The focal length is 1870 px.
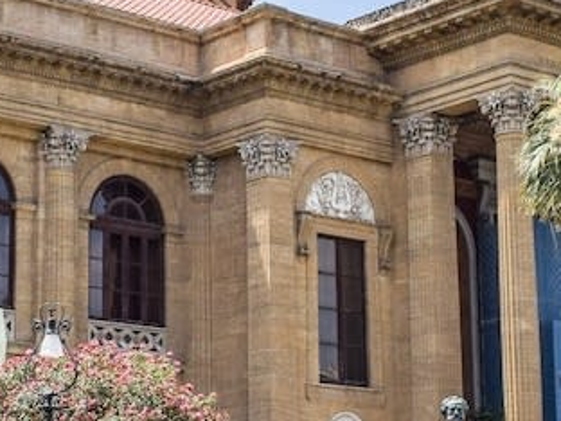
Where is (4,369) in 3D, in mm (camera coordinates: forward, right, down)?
(27780, -4075, 2352)

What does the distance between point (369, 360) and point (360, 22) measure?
7.24m

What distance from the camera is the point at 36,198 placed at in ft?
122

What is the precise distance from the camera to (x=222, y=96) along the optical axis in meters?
39.2

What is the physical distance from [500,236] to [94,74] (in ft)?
28.9

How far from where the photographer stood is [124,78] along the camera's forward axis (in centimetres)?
3815

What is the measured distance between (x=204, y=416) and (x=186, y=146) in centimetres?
1235

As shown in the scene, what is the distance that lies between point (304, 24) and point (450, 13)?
10.0 ft

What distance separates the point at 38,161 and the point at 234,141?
4.13 meters

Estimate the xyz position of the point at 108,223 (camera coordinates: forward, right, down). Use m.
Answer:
(38.30, -3.50, 0.28)

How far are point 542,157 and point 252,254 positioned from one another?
868 centimetres

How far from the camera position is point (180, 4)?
44.1 m

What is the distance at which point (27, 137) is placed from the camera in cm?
3721

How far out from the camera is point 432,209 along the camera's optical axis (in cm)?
3873

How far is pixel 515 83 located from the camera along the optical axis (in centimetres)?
3746

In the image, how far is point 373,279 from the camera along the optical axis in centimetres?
3906

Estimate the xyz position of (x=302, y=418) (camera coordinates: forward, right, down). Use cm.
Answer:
(3723, 45, 413)

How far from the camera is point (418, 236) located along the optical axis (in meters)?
38.7
